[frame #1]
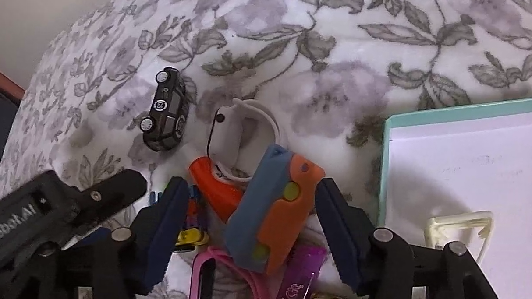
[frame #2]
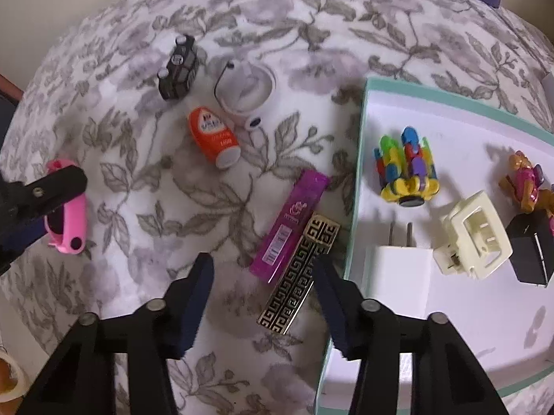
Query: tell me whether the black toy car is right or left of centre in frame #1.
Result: left
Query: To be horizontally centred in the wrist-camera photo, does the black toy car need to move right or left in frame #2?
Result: right
